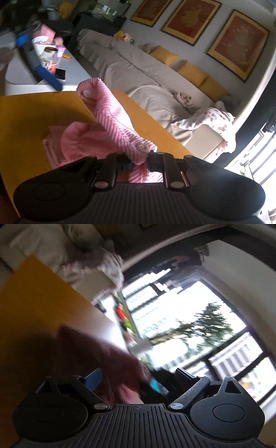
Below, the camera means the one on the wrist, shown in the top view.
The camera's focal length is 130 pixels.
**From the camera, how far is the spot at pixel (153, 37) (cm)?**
192.6 centimetres.

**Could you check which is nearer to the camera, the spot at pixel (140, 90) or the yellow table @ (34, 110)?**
The yellow table @ (34, 110).

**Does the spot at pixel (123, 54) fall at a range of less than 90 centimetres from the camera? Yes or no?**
No.

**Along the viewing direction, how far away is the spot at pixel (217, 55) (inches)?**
54.6 inches.

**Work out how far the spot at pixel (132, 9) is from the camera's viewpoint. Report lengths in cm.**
211.6 centimetres.

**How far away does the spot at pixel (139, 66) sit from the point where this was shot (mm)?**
1827 millimetres.

